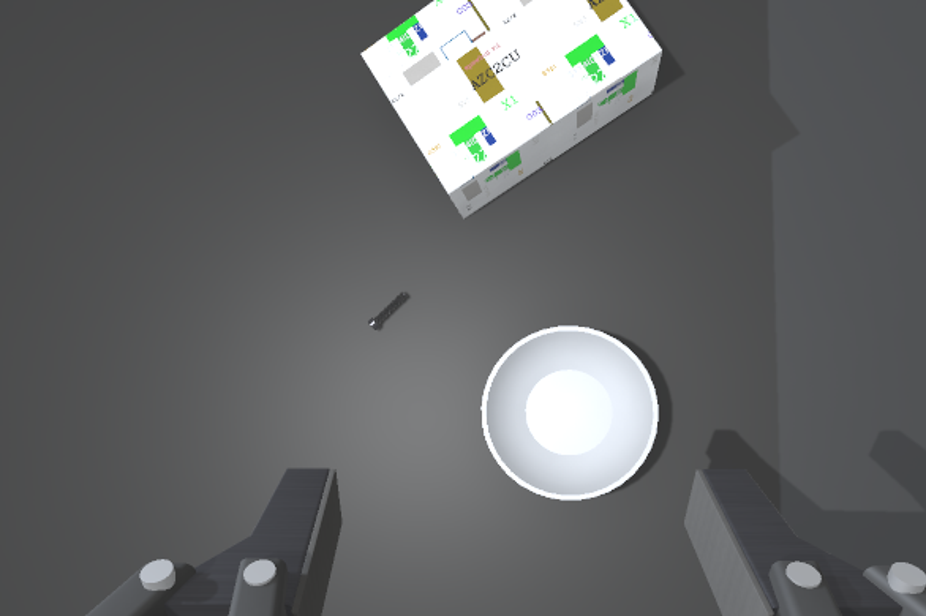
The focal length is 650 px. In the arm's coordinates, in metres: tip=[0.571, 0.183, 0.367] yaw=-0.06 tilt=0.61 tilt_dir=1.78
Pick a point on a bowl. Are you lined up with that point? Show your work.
Bowl: at (569, 413)
Where the gripper would land if it went straight down: (563, 435)
Error right in the picture ≈ 0.004 m
Error up in the picture ≈ 0.015 m
Picture right, in the arm's axes = (cos(yaw), sin(yaw)) = (cos(-0.06), sin(-0.06)) = (0.998, -0.060)
Picture up, in the arm's axes = (-sin(yaw), cos(yaw)) = (0.060, 0.998)
Move = error right × picture right + error up × picture up = 0.004 × (0.998, -0.060) + 0.015 × (0.060, 0.998) = (0.005, 0.015) m
Goal = tip + move = (0.571, 0.183) + (0.005, 0.015) = (0.576, 0.198) m
Distance to move = √(0.005² + 0.015²) = 0.016 m
Lined up (within 0.02 m)? 0.016 < 0.02, so yes
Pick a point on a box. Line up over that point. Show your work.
Box: at (511, 84)
Where the gripper would land if it went straight down: (563, 435)
Error right in the picture ≈ -0.029 m
Error up in the picture ≈ 0.222 m
Picture right, in the arm's axes = (cos(yaw), sin(yaw)) = (cos(-0.06), sin(-0.06)) = (0.998, -0.060)
Picture up, in the arm's axes = (-sin(yaw), cos(yaw)) = (0.060, 0.998)
Move = error right × picture right + error up × picture up = -0.029 × (0.998, -0.060) + 0.222 × (0.060, 0.998) = (-0.016, 0.223) m
Goal = tip + move = (0.571, 0.183) + (-0.016, 0.223) = (0.555, 0.406) m
Distance to move = √((-0.016)² + 0.223²) = 0.224 m
Lined up before moving (within 0.02 m)? 0.224 ≥ 0.02, so no
